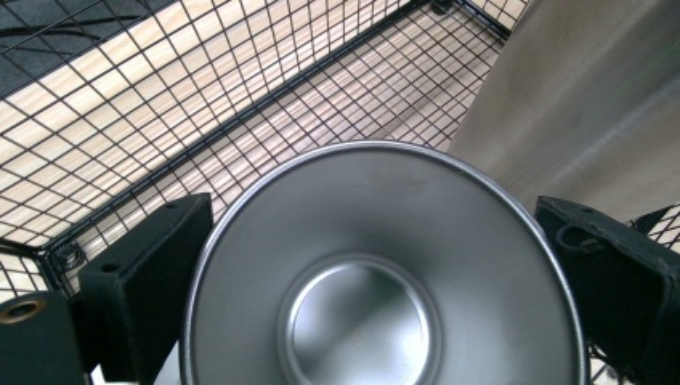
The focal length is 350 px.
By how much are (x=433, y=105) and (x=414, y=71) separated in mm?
29

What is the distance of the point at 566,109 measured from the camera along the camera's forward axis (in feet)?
0.34

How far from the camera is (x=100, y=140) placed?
224mm

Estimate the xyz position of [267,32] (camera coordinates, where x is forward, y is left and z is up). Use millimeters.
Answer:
(254, 54, 117)

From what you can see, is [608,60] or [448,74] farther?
[448,74]

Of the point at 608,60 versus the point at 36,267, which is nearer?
the point at 608,60

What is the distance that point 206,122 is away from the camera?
220 millimetres

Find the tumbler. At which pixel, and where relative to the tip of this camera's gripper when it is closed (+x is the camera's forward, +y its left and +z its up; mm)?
(578, 103), offset (-13, -60, 34)

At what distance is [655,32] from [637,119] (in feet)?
0.08

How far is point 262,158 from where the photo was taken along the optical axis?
0.22 m

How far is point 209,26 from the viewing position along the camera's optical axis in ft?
0.85

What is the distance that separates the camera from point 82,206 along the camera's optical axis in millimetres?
204

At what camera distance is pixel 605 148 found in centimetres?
10.4

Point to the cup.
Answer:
(377,271)

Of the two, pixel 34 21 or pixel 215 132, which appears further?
pixel 34 21

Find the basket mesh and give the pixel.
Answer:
(161, 121)

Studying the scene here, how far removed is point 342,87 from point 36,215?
0.20 meters

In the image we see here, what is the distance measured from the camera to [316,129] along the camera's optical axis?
0.732ft

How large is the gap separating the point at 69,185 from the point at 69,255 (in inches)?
1.86

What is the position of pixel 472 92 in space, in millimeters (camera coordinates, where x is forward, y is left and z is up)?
(231, -88, 67)
